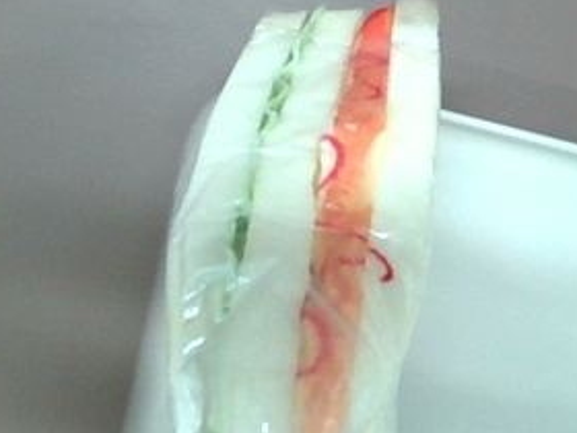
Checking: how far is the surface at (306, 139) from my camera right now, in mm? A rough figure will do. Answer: Approx. 153mm
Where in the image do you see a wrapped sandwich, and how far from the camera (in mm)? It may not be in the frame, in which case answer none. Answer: (316, 238), 140mm
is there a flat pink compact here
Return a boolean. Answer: False
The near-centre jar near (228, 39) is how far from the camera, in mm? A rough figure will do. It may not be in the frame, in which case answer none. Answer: none
